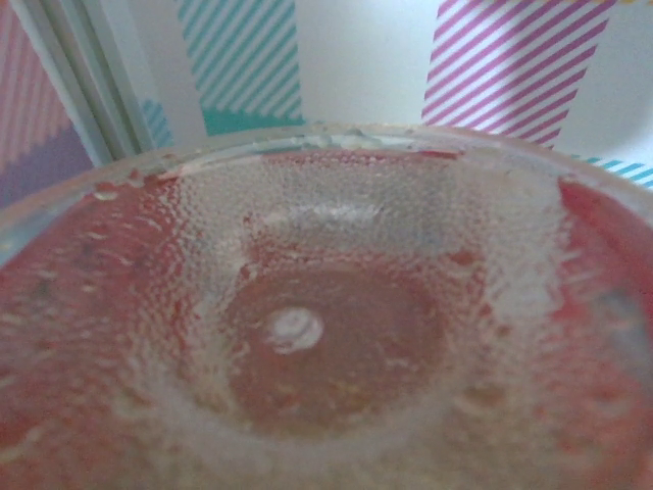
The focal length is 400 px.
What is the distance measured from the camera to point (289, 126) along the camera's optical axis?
31.1 centimetres

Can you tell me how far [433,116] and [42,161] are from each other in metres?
0.290

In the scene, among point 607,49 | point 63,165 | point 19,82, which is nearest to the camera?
point 607,49

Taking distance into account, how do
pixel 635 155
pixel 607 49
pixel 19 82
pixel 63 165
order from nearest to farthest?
pixel 607 49 → pixel 635 155 → pixel 19 82 → pixel 63 165

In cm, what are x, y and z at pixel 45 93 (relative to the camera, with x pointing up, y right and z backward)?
(11.2, -20.2, -29.1)

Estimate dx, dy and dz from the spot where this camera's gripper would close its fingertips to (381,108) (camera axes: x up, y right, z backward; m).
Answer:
(0.132, 0.042, -0.187)

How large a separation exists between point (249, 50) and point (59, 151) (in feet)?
0.563

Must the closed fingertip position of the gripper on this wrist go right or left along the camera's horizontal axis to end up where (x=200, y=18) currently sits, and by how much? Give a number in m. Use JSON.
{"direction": "left", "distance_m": 0.083}

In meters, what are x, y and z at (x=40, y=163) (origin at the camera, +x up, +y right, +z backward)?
(0.062, -0.211, -0.299)

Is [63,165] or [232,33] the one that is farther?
[63,165]

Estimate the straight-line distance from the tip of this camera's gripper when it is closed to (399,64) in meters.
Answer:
0.228

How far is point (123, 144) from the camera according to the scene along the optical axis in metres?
0.345

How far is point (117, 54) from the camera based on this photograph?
0.308m

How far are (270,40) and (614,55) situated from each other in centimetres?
20.5

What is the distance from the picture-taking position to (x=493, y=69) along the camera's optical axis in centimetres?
24.1

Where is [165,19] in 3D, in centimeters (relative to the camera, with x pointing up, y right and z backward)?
(16.0, -11.0, -28.1)

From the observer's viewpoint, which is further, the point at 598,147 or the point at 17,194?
the point at 17,194

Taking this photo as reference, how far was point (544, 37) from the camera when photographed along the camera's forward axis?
0.222 metres

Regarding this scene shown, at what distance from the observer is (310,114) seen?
0.300 m

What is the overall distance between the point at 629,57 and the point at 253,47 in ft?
0.741

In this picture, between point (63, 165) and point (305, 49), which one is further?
point (63, 165)

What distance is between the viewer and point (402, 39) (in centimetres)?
24.5

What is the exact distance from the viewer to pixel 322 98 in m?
0.287

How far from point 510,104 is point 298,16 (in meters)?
0.146

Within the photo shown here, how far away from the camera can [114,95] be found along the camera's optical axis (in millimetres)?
319

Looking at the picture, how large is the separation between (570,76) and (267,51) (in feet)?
0.626
